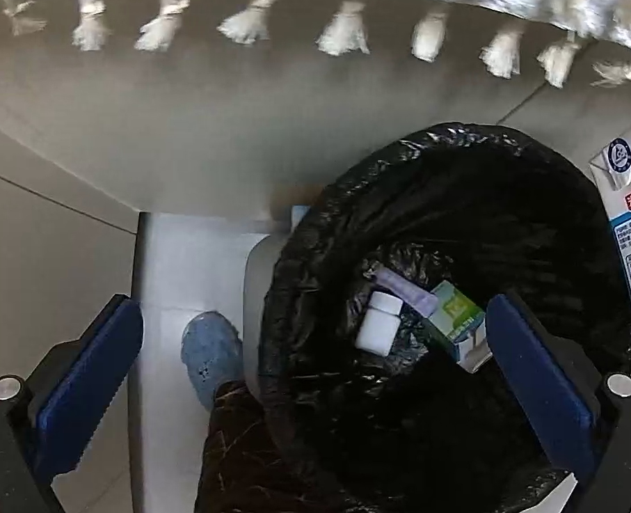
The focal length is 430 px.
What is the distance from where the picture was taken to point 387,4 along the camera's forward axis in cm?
12.1

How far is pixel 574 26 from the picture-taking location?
100 millimetres

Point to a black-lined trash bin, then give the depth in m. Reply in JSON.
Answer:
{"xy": [511, 213], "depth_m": 0.342}

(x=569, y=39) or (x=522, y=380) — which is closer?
(x=522, y=380)

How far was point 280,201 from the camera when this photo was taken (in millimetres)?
581

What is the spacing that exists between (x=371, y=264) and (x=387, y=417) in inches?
7.00

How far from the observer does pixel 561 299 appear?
1.092 ft

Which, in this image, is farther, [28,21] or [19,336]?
[19,336]

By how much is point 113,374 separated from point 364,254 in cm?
39.6

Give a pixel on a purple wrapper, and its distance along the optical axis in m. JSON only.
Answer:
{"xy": [402, 294], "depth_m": 0.467}

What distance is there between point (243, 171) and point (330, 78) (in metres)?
0.231

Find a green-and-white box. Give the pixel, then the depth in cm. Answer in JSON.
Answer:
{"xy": [458, 324], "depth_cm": 44.2}

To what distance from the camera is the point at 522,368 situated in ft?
0.294

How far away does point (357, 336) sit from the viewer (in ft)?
1.474

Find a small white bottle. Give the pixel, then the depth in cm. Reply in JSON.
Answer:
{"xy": [378, 320], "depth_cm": 45.4}

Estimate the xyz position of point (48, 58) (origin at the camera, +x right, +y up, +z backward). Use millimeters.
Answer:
(-158, 109, -195)

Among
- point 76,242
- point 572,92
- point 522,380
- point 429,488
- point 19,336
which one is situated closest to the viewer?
point 522,380

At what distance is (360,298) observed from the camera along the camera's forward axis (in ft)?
1.554

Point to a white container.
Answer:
(261, 282)

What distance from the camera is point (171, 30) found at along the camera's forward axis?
12.5 cm

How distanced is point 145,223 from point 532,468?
2.655 ft

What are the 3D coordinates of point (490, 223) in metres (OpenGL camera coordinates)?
(0.162, 0.026, -0.374)
